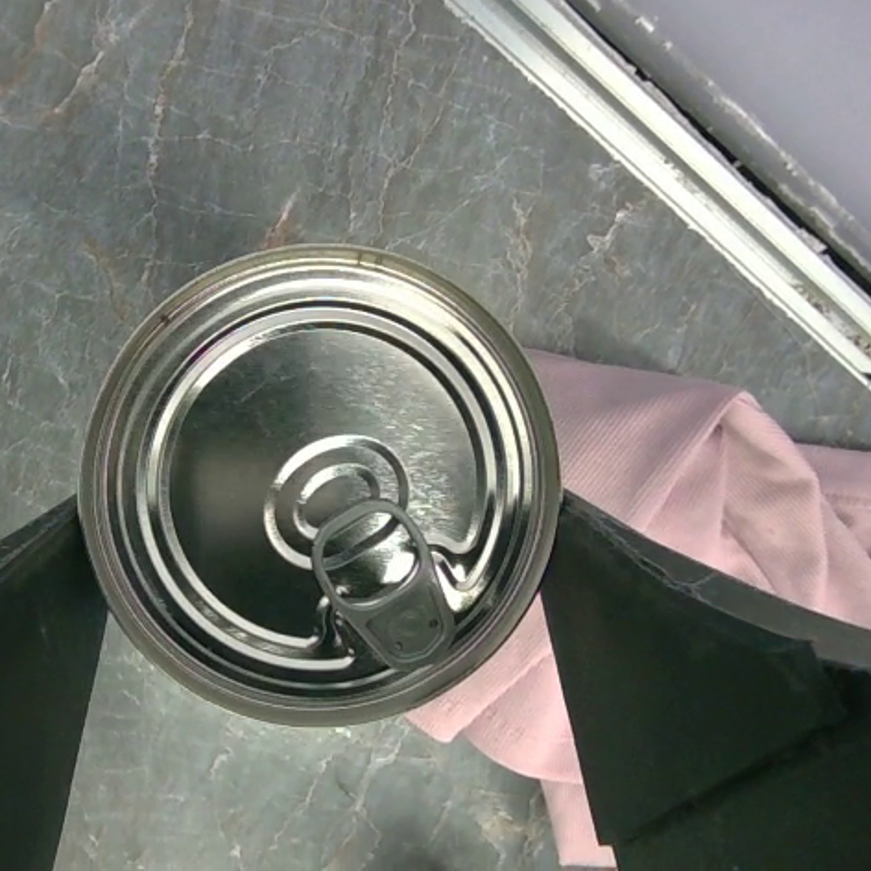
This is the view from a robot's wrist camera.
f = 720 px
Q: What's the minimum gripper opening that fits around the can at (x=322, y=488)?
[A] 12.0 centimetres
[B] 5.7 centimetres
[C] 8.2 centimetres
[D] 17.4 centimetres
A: C
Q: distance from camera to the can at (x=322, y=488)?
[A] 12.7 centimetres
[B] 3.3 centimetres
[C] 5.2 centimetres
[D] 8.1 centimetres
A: A
